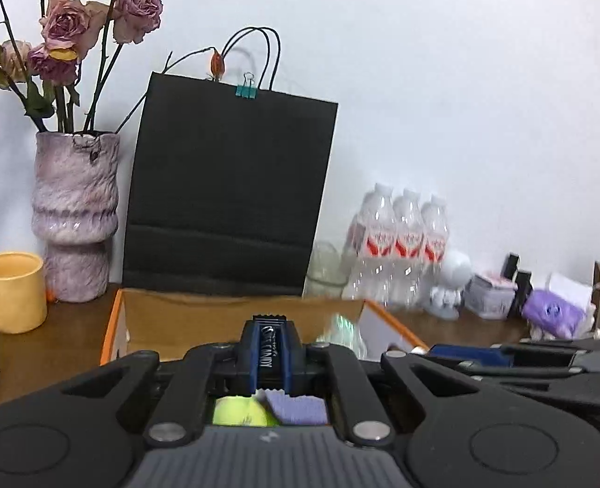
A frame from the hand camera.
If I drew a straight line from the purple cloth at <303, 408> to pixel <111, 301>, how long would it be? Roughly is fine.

~353 millimeters

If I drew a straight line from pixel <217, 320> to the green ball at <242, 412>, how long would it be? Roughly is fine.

~176 millimeters

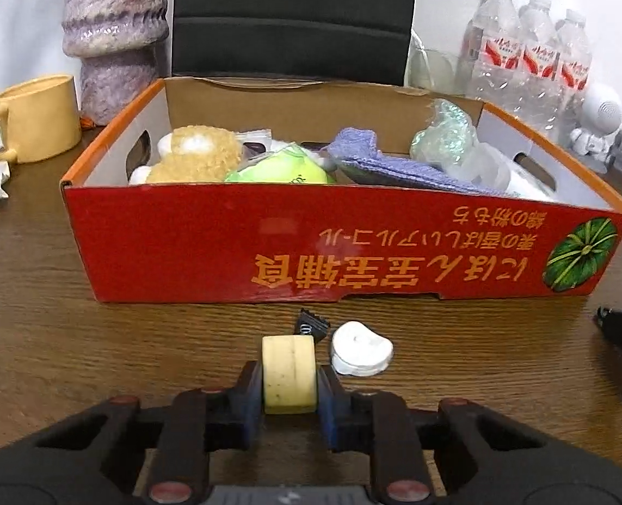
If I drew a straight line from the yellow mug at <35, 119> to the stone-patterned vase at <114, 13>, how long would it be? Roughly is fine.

~144 millimeters

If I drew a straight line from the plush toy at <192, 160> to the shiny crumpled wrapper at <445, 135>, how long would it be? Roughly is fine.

~210 millimeters

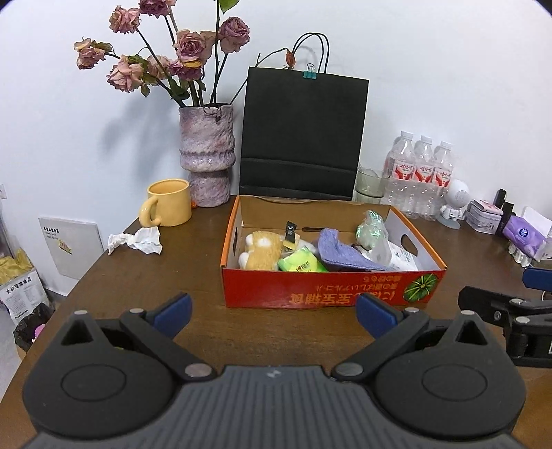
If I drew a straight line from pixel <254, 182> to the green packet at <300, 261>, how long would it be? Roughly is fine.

~268 millimeters

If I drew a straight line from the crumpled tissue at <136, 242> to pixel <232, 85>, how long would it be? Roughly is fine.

~429 millimeters

